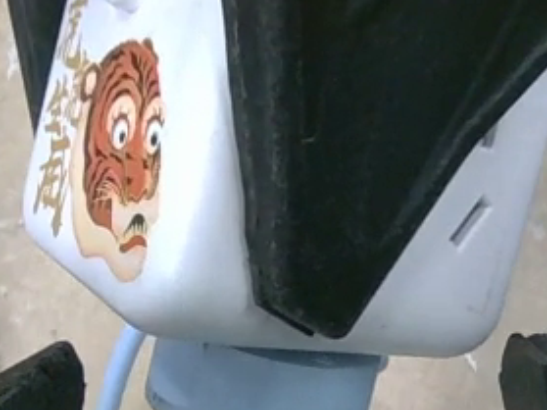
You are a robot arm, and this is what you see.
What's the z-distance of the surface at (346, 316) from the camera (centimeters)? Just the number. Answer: 9.4
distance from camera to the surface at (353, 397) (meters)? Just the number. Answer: 0.121
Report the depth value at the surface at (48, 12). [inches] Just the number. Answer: 5.3
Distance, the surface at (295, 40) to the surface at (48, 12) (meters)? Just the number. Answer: 0.068
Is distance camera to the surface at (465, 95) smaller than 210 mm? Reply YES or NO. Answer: YES
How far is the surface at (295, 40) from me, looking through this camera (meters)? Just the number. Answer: 0.079
